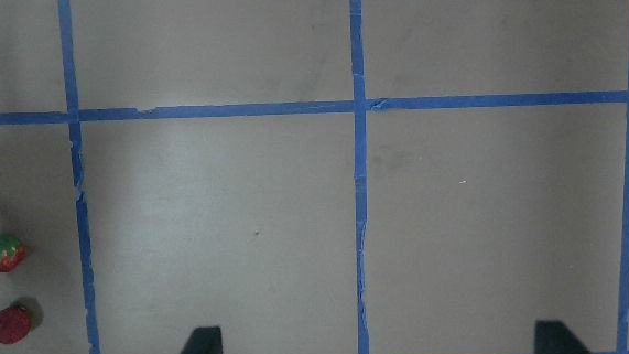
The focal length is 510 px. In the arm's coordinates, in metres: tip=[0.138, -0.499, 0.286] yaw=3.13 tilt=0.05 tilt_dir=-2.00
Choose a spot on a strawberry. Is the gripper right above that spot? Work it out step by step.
Strawberry: at (6, 251)
Going straight down, the gripper lands at: (347, 199)
Gap right in the picture ~ -0.289 m
Gap up in the picture ~ -0.035 m
Picture right, in the arm's axes = (cos(yaw), sin(yaw)) = (cos(3.13), sin(3.13)) = (-1.000, 0.012)
Picture up, in the arm's axes = (-sin(yaw), cos(yaw)) = (-0.012, -1.000)
Move = gap right * picture right + gap up * picture up = -0.289 * (-1.000, 0.012) + (-0.035) * (-0.012, -1.000) = (0.289, 0.032) m
New position = tip + move = (0.138, -0.499) + (0.289, 0.032) = (0.427, -0.467) m
Length of the move = sqrt(0.289**2 + 0.032**2) = 0.291 m
Lined up (within 0.02 m)? 0.291 >= 0.02, so no
